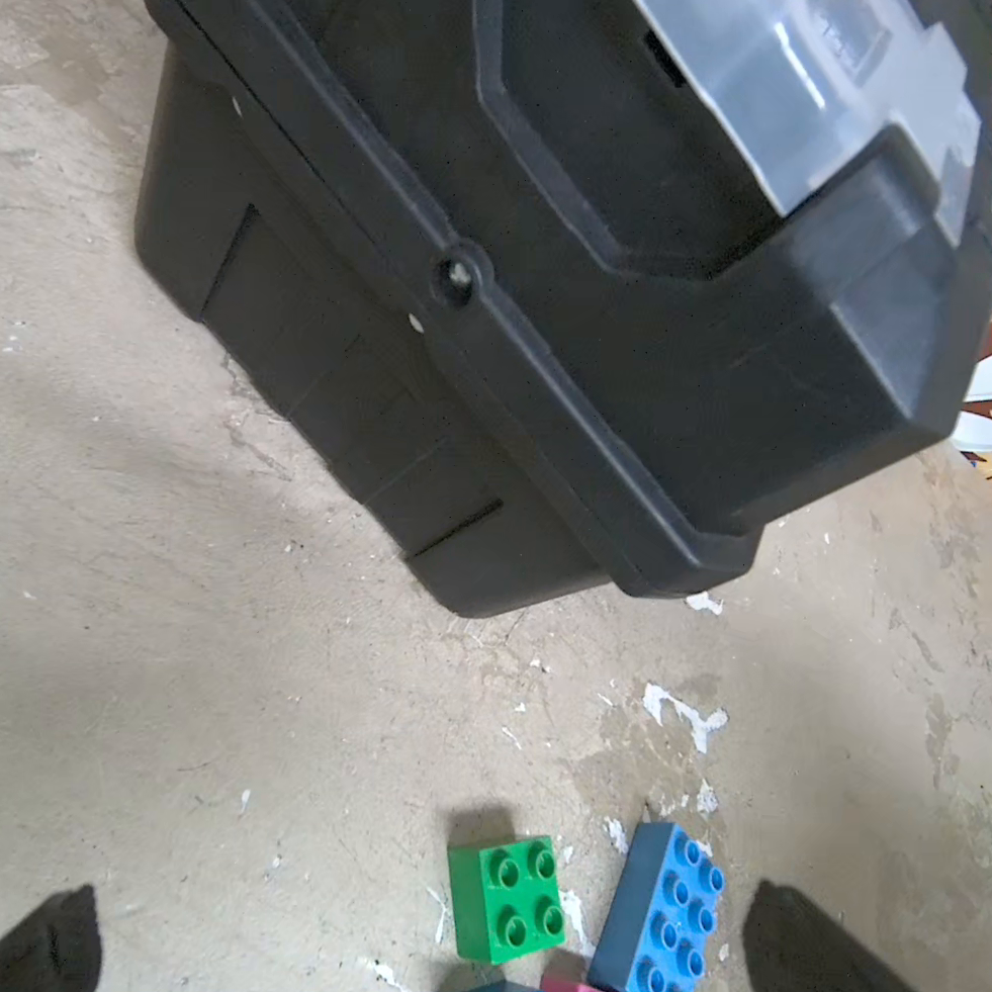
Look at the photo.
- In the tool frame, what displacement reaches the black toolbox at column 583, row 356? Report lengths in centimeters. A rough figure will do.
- right by 4 centimeters, up by 5 centimeters, forward by 10 centimeters
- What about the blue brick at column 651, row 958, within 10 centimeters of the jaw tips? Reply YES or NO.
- NO
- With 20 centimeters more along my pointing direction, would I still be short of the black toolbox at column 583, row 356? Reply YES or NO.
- NO
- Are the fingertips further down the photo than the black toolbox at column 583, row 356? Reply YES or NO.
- YES
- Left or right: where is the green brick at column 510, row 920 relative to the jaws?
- right
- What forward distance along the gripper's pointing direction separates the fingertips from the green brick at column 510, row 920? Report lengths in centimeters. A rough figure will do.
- 8 centimeters
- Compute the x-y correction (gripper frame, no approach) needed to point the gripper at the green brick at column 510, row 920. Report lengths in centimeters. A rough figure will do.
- right by 2 centimeters, down by 11 centimeters
